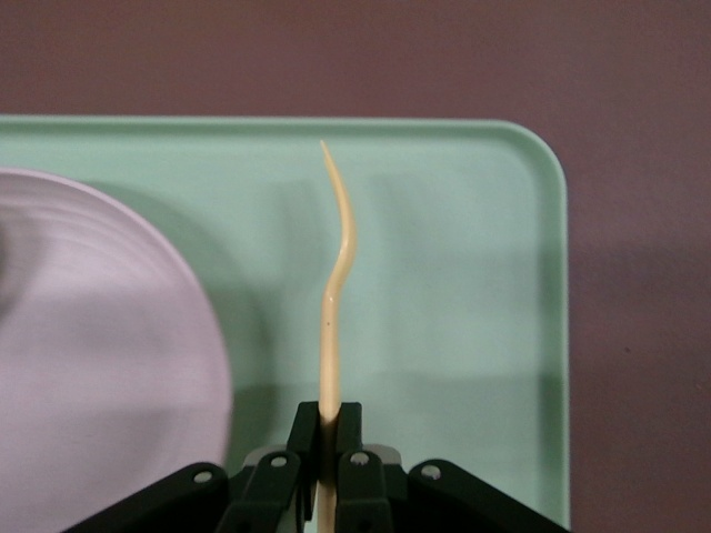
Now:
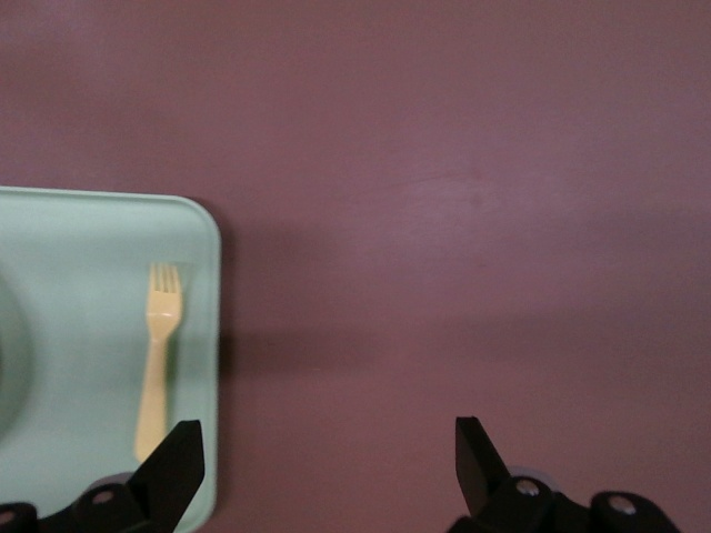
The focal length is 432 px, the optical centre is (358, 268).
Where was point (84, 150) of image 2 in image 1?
[350, 72]
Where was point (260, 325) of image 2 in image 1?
[608, 320]
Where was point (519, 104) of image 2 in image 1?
out of view
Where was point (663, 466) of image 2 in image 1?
out of view
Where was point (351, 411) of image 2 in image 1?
out of view
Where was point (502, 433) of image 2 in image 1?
out of view
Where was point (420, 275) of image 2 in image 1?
out of view
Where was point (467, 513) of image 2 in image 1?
on the gripper
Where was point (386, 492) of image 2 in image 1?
out of view
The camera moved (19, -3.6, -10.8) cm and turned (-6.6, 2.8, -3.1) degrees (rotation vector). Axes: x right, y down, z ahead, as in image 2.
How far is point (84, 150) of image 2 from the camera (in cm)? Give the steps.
In image 1: (350, 72)
Lens distortion: small
Corrected for the turn = (350, 72) rotated by (6.6, -2.8, 3.1) degrees = (340, 7)
Parallax in x = 340 - 84 = 256 px
Pixels from centre = 340 - 358 = -18 px
Depth = (focal length * move right - pixels from centre * move ahead) / parallax = (432 * 19 - (-18) * (-10.8)) / 256 = (8208 - 194.4) / 256 = 8013.6 / 256 = 31.3 cm
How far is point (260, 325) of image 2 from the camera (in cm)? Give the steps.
In image 1: (608, 320)
Lens distortion: small
Corrected for the turn = (608, 320) rotated by (6.6, -2.8, 3.1) degrees = (577, 282)
Parallax in x = 577 - 260 = 317 px
Pixels from centre = 577 - 358 = 219 px
Depth = (focal length * move right - pixels from centre * move ahead) / parallax = (432 * 19 - 219 * (-10.8)) / 317 = (8208 - (-2365.2)) / 317 = 10573.2 / 317 = 33.4 cm
